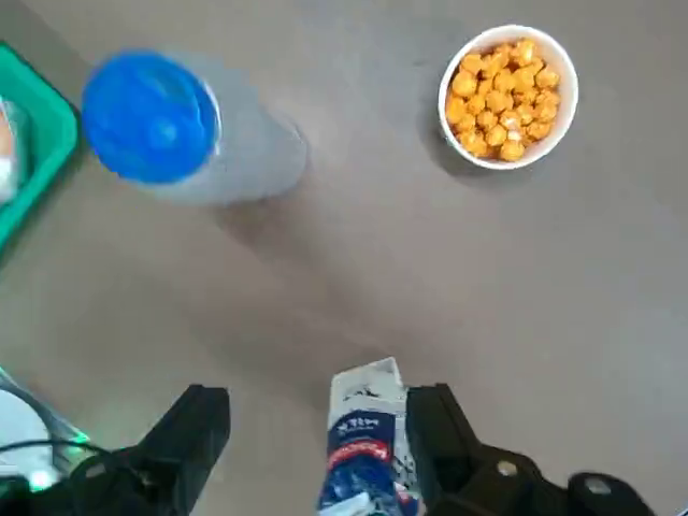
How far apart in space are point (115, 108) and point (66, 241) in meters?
0.349

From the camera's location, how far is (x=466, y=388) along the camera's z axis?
0.478 meters

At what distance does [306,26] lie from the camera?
1.358 feet

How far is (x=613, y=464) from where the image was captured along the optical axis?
0.486 m

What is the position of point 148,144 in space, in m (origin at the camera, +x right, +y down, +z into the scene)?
(-0.094, -0.056, 0.197)

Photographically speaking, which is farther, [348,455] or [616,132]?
[616,132]

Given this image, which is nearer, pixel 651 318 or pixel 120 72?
pixel 120 72

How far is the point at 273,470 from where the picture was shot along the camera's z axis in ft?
1.680

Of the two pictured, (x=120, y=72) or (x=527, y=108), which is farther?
(x=527, y=108)

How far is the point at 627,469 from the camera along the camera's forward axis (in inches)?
19.16

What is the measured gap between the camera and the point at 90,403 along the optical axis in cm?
50.8

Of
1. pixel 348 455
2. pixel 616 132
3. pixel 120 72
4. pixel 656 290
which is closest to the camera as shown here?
pixel 120 72

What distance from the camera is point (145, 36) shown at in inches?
16.68

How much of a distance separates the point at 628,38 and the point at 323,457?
557 mm

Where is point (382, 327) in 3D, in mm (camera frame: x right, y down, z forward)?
(39, 73, 469)

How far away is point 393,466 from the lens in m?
0.310

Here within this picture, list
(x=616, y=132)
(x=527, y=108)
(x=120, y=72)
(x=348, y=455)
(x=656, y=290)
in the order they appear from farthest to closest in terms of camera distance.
1. (x=656, y=290)
2. (x=616, y=132)
3. (x=527, y=108)
4. (x=348, y=455)
5. (x=120, y=72)

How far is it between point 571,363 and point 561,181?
0.204m

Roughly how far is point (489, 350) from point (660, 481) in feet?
0.861

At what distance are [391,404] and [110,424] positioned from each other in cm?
36.6

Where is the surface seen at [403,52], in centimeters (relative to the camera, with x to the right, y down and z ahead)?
(5.6, -21.1, 41.4)

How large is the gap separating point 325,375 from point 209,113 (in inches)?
13.79

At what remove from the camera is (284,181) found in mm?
385
